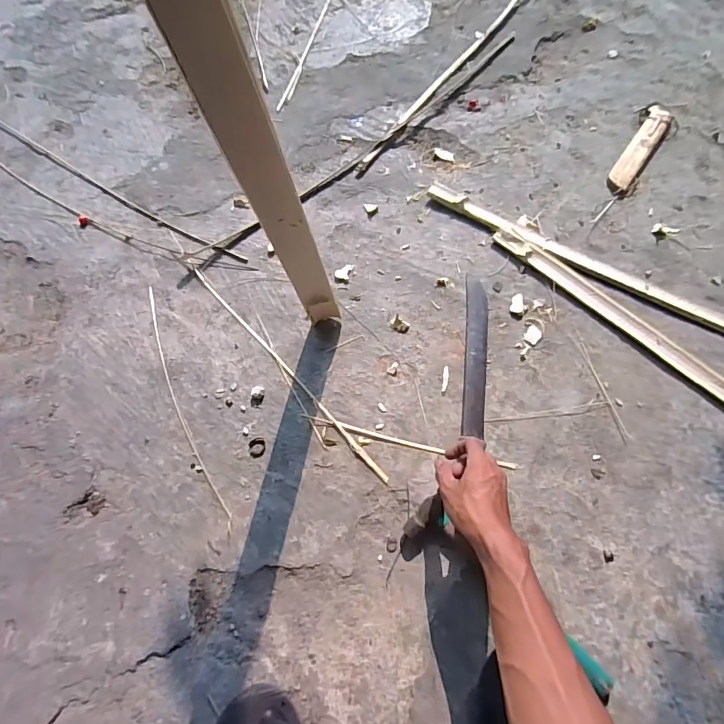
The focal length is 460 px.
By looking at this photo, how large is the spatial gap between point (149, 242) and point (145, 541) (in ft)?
1.65

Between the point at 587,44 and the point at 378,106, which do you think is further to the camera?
the point at 587,44

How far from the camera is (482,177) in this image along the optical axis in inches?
35.47

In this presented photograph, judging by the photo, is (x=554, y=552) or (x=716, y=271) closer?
(x=554, y=552)

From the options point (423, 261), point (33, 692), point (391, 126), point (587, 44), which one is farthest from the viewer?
point (587, 44)

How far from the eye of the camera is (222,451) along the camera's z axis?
2.151 feet

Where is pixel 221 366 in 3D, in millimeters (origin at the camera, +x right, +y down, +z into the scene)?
(-218, 7, 708)

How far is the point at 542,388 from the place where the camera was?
71.3 centimetres

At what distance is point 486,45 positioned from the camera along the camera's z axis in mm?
1079

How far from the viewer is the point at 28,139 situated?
35.63 inches

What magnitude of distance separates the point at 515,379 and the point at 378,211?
39.7cm

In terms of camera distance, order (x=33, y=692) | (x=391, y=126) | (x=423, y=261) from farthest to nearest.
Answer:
(x=391, y=126) > (x=423, y=261) > (x=33, y=692)

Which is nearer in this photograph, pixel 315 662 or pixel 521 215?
pixel 315 662

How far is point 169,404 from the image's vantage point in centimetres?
67.8

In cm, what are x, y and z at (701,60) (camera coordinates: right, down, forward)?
(79.5, -71.0, 108.4)

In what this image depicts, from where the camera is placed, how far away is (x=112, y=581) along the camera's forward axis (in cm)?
57.7

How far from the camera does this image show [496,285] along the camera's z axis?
0.79m

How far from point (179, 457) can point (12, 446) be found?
0.765 ft

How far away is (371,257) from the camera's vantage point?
81.1 cm

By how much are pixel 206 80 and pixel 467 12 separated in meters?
1.11

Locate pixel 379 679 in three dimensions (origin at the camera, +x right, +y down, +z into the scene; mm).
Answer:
(20, 379, 558)

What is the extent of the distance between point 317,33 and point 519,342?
0.91 meters

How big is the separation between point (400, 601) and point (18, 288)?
0.78 meters
